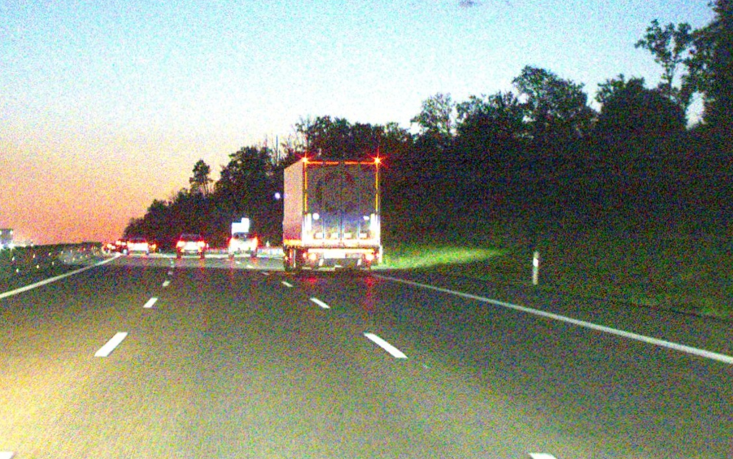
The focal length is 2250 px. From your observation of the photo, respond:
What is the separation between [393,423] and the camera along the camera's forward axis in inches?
639

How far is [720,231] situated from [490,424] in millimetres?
50939

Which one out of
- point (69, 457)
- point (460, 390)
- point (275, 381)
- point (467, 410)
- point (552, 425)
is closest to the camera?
point (69, 457)

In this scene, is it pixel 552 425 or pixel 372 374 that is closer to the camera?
pixel 552 425

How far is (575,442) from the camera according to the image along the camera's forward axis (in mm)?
14863

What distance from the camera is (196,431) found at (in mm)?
15488

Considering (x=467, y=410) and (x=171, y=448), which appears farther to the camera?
(x=467, y=410)

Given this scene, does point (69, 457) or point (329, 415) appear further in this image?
point (329, 415)

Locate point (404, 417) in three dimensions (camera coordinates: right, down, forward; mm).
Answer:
(278, 1376, 16655)

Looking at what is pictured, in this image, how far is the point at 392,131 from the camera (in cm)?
7424

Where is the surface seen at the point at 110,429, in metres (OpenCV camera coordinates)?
(-1.78, 1.38, 15.59)

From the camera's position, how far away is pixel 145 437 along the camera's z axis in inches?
593

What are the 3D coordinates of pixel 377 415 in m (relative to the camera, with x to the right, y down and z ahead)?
(0.09, 1.39, 16.94)

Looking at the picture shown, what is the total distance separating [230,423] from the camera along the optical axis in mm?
16177

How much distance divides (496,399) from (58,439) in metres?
4.44

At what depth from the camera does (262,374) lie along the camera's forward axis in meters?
21.3

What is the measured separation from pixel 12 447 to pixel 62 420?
1943mm

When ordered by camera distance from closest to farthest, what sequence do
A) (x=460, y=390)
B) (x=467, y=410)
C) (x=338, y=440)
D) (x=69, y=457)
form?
(x=69, y=457) → (x=338, y=440) → (x=467, y=410) → (x=460, y=390)

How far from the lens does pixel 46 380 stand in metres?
20.1

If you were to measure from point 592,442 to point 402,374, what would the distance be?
254 inches

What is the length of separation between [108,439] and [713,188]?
198ft

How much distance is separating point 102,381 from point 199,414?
135 inches

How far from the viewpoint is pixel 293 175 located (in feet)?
244
